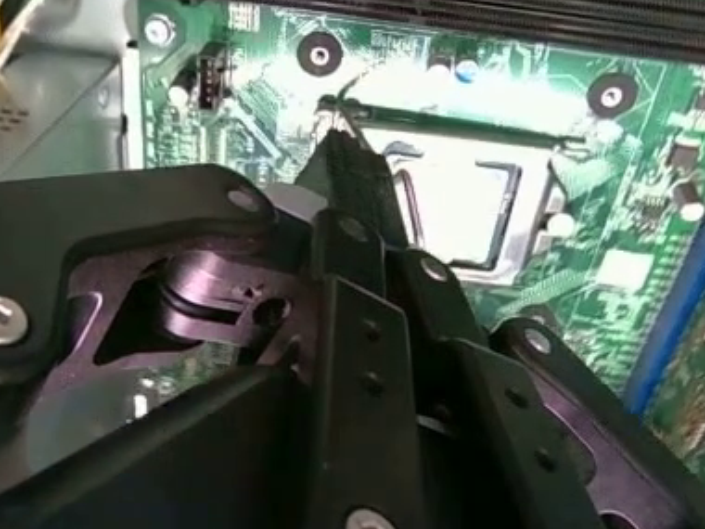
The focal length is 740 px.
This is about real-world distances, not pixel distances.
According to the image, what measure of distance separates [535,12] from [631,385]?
126mm

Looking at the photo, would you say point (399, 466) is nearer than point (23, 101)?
Yes

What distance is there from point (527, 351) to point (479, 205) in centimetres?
9.2

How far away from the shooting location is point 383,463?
0.075 meters

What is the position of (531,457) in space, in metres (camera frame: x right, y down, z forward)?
(0.020, 0.022, 0.087)

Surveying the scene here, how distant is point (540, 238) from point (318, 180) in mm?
89

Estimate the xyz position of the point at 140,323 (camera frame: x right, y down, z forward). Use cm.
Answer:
(-3.2, 0.9, 10.8)

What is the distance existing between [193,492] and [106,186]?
0.155 feet

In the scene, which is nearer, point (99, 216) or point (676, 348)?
point (99, 216)

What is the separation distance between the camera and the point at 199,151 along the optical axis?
21.1 cm

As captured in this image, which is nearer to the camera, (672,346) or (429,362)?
(429,362)

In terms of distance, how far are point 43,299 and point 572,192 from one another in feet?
0.536

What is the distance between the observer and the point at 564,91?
0.626 feet

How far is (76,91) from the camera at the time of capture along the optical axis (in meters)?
0.186

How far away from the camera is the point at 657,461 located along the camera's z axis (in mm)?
109

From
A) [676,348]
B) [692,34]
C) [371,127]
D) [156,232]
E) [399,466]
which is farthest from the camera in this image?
[676,348]

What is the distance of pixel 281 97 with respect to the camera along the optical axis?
0.653 ft

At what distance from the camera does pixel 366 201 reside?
0.465 ft

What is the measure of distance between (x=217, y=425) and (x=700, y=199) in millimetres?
163

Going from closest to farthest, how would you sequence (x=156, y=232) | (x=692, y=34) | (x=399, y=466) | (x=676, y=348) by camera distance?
(x=399, y=466)
(x=156, y=232)
(x=692, y=34)
(x=676, y=348)

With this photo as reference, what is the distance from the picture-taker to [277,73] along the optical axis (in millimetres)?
195

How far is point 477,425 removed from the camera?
0.092 metres

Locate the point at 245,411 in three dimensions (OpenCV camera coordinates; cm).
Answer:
(-1.2, 1.6, 8.2)
